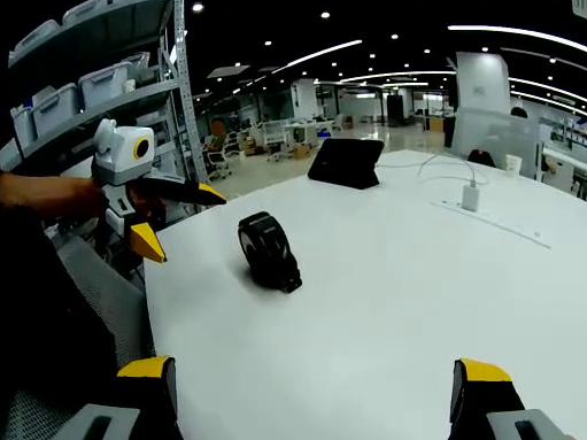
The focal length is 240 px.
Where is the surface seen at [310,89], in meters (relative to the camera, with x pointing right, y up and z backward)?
(0.348, 3.172, -5.263)

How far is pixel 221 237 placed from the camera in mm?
482

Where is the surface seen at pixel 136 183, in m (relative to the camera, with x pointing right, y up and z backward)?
(-0.206, 0.052, -0.269)

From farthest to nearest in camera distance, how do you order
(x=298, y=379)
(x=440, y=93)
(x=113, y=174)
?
1. (x=440, y=93)
2. (x=113, y=174)
3. (x=298, y=379)

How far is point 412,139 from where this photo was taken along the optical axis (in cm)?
439.2

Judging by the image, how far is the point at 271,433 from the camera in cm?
13.9

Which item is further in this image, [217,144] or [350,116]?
[350,116]

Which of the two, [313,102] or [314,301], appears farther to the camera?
[313,102]

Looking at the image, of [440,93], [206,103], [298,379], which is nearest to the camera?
[298,379]

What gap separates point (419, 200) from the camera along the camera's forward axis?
19.71 inches

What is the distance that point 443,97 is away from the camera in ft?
13.937

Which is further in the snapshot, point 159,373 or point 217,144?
point 217,144

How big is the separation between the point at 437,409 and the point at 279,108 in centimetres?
613.1

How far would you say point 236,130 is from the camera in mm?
5450

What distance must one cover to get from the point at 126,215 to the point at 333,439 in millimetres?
281

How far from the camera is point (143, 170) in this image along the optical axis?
271 millimetres

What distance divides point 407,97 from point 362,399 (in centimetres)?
602.4

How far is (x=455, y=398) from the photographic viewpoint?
67 millimetres

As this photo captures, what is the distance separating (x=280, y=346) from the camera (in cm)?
22.5

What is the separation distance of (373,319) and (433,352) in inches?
2.96

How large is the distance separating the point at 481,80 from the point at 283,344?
527.4cm

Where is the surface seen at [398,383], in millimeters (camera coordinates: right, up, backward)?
(88, -140, -161)

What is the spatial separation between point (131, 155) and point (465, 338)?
421mm
